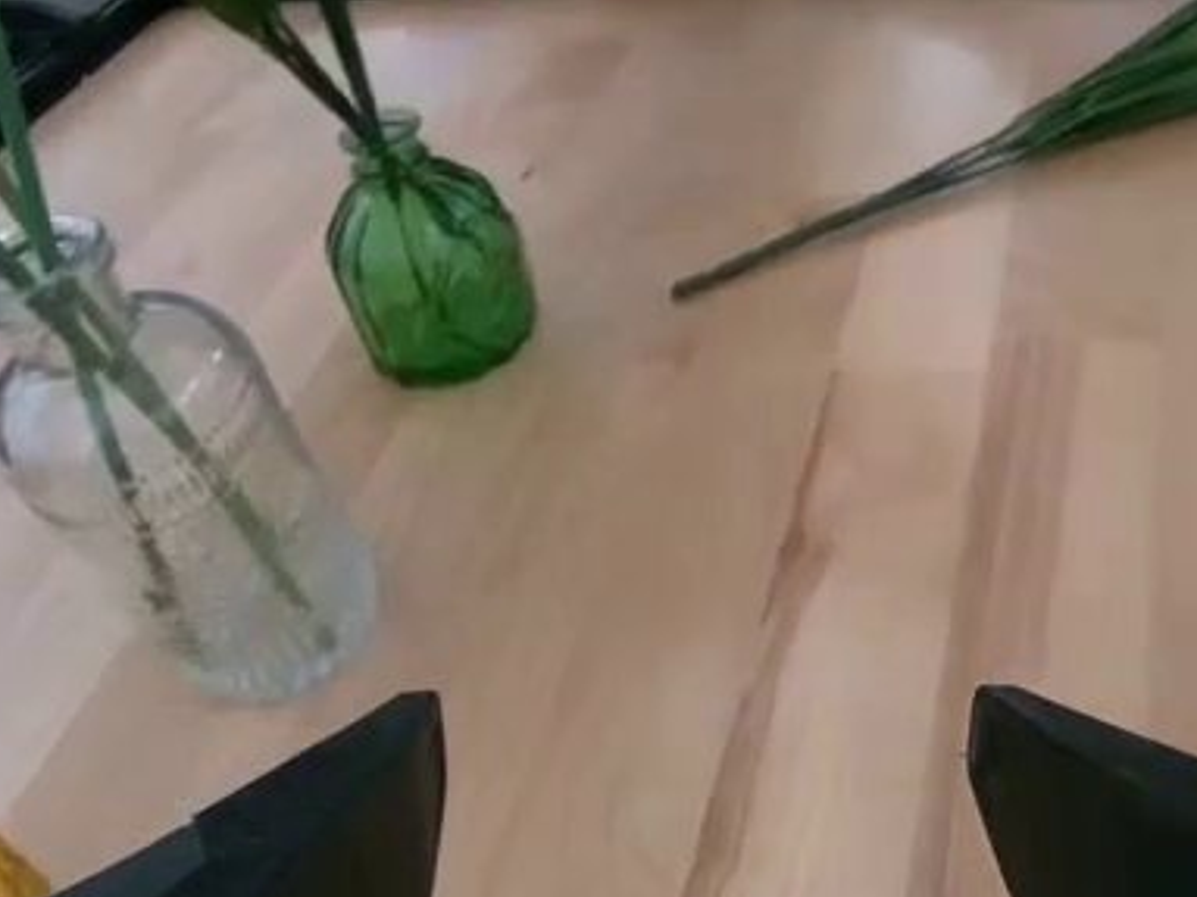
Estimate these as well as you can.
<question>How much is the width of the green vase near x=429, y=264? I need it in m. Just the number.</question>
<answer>0.062</answer>
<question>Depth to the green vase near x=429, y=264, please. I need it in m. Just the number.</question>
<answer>0.328</answer>
